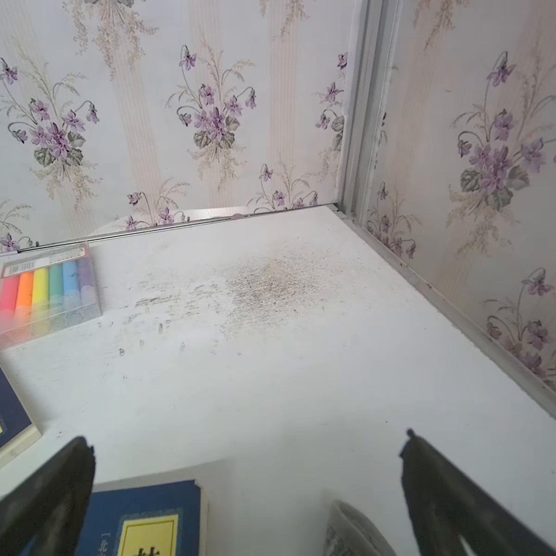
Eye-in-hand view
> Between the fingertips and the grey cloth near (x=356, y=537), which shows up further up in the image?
The fingertips.
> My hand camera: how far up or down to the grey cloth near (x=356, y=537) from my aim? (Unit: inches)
Down: 3.7in.
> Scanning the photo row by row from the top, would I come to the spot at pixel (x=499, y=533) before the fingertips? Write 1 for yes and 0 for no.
0.
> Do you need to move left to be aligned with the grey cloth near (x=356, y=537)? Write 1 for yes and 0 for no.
0
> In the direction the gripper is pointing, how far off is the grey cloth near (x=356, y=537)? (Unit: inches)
~0.9in.
